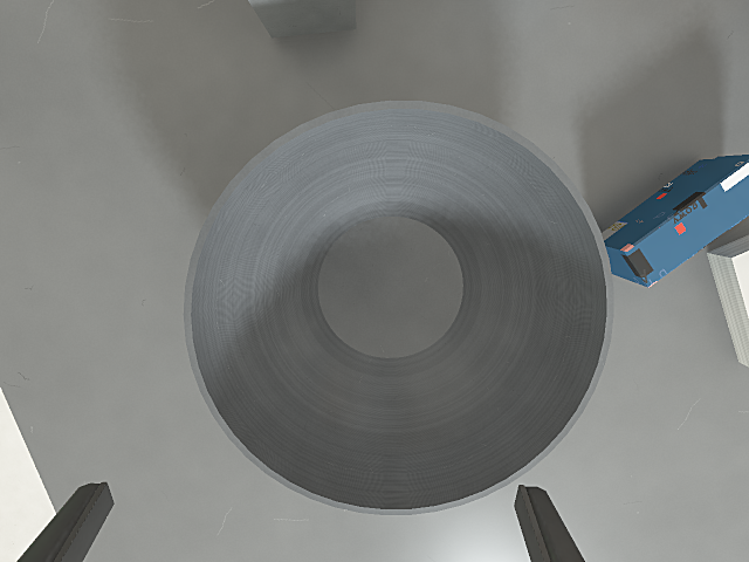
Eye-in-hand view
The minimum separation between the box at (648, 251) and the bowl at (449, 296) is 3 centimetres.
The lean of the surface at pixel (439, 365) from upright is 48 degrees.
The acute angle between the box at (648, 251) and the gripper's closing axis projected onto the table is 39 degrees.
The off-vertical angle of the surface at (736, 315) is 0 degrees.
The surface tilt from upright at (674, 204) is 0 degrees.
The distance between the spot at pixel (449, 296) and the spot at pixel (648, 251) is 9 centimetres.
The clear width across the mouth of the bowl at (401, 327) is 15 centimetres.
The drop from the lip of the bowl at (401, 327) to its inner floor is 6 centimetres.
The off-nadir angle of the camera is 12 degrees.
